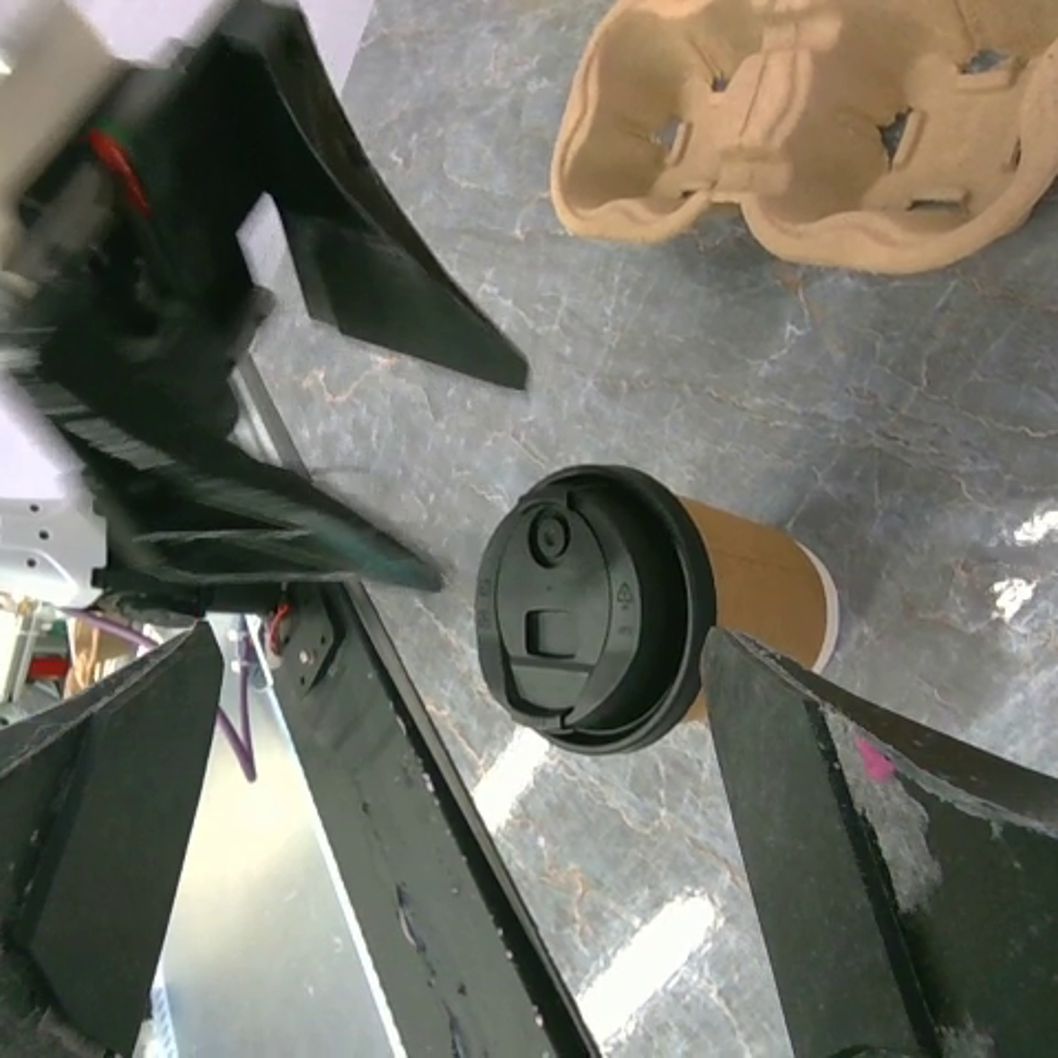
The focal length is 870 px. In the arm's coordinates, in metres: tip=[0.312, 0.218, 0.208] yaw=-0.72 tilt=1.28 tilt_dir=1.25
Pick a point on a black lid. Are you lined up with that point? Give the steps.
Black lid: at (596, 596)
Spot straight below the gripper: (956, 678)
Error right in the image ≈ -0.050 m
Error up in the image ≈ 0.023 m
Image right, in the arm's axes = (cos(yaw), sin(yaw)) = (cos(-0.72), sin(-0.72)) = (0.752, -0.659)
Image up, in the arm's axes = (-sin(yaw), cos(yaw)) = (0.659, 0.752)
Move = error right × image right + error up × image up = -0.050 × (0.752, -0.659) + 0.023 × (0.659, 0.752) = (-0.022, 0.050) m
New position = tip + move = (0.312, 0.218) + (-0.022, 0.050) = (0.290, 0.268) m
Distance to move = √((-0.022)² + 0.050²) = 0.055 m
Lined up (within 0.02 m)? 0.055 ≥ 0.02, so no
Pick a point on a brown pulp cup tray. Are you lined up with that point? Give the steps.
Brown pulp cup tray: at (880, 133)
Spot straight below the gripper: (956, 678)
Error right in the image ≈ 0.002 m
Error up in the image ≈ 0.189 m
Image right, in the arm's axes = (cos(yaw), sin(yaw)) = (cos(-0.72), sin(-0.72)) = (0.752, -0.659)
Image up, in the arm's axes = (-sin(yaw), cos(yaw)) = (0.659, 0.752)
Move = error right × image right + error up × image up = 0.002 × (0.752, -0.659) + 0.189 × (0.659, 0.752) = (0.126, 0.141) m
New position = tip + move = (0.312, 0.218) + (0.126, 0.141) = (0.438, 0.359) m
Distance to move = √(0.126² + 0.141²) = 0.189 m
Lined up (within 0.02 m)? 0.189 ≥ 0.02, so no
